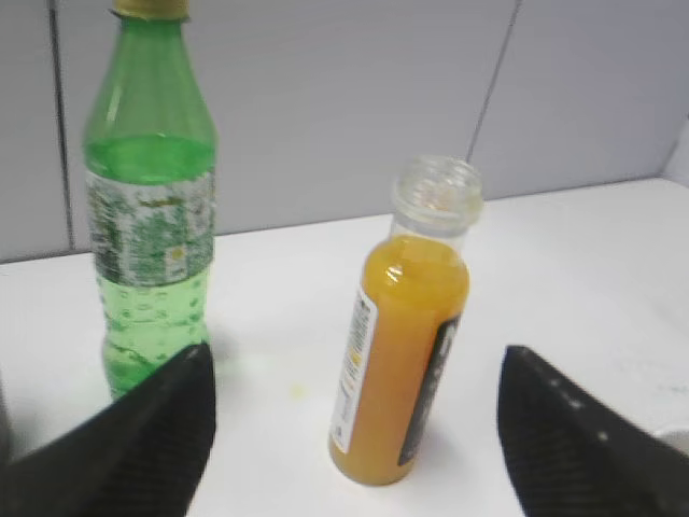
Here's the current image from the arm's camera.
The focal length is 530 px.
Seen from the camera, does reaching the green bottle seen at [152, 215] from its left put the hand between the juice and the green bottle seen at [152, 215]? no
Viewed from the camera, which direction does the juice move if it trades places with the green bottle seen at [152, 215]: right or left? left
